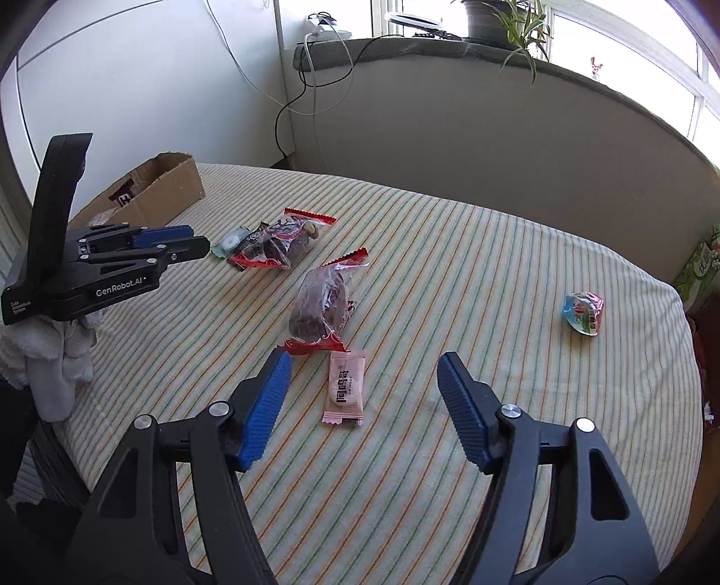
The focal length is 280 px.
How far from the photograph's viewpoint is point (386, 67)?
1.487 feet

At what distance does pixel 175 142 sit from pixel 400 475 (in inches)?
24.23

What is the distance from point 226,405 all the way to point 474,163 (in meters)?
0.605

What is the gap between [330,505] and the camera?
10.7 cm

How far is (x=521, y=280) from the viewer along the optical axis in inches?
7.79

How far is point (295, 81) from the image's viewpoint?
1.841 feet

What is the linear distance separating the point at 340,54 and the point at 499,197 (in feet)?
1.586

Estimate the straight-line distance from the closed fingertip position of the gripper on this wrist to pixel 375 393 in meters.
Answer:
0.036

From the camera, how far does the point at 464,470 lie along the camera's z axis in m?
0.115

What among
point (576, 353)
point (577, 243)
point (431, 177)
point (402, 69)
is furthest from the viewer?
point (431, 177)

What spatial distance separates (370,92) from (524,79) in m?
0.330

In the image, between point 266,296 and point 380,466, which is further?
point 266,296

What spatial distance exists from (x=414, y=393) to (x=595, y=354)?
0.143m

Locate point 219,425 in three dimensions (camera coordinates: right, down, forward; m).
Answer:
(-0.040, 0.040, 0.063)

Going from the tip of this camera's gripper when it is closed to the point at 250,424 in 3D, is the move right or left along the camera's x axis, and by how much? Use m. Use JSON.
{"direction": "left", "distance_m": 0.033}

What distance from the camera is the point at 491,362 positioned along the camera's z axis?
0.157m

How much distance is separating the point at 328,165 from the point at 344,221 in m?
0.488

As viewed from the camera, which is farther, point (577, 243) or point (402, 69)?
point (402, 69)

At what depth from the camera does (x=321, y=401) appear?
0.498ft

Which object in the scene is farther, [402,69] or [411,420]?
[402,69]

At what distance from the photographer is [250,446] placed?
0.210 ft

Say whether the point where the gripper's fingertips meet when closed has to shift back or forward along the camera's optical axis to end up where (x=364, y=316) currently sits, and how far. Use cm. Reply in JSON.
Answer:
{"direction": "forward", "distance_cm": 6.1}

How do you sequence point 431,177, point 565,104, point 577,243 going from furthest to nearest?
point 431,177, point 565,104, point 577,243

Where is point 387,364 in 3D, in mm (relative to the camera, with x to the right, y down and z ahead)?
(16, 49, 164)

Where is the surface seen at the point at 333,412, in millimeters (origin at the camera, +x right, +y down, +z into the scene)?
(-16, 72, 144)

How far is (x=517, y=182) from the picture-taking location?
49.7 cm

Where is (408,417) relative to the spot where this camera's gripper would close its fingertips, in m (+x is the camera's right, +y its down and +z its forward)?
(0.025, 0.037, 0.010)
